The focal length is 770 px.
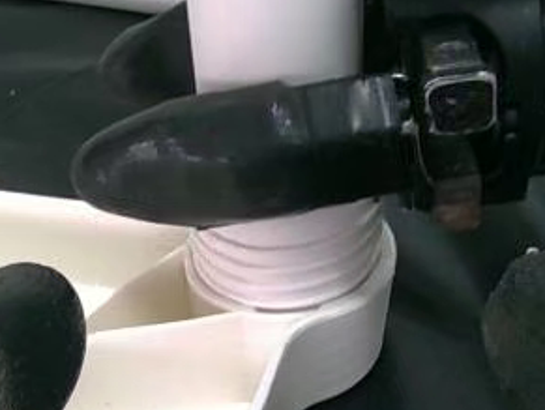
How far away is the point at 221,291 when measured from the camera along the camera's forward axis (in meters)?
0.180

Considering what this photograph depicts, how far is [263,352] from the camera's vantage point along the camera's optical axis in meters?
0.177

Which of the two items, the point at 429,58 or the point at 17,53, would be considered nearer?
the point at 429,58

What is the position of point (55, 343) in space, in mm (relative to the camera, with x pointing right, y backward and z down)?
(-26, -89, 17)

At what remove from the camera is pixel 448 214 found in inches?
6.09

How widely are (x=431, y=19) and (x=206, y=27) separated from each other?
45mm

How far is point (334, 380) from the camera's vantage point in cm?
19.3

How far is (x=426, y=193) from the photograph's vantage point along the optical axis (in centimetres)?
15.2

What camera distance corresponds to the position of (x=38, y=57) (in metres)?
0.361

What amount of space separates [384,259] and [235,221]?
2.02 inches

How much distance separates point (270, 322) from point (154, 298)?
0.035m

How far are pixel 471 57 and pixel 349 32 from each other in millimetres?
27

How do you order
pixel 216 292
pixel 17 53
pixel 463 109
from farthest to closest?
1. pixel 17 53
2. pixel 216 292
3. pixel 463 109

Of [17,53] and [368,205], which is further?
[17,53]

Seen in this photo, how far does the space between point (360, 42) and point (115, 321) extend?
91 millimetres

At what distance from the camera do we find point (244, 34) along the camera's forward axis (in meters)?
0.153

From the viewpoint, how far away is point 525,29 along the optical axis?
0.143 m

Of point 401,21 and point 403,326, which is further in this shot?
point 403,326

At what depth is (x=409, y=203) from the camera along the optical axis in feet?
0.526

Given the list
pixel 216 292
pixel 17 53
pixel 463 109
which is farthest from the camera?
pixel 17 53

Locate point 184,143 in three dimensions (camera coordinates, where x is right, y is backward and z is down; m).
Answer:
(-0.017, -0.148, -0.012)

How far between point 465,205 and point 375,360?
0.065 m

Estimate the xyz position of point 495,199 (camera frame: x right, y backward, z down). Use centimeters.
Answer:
(4.6, -16.0, -0.1)
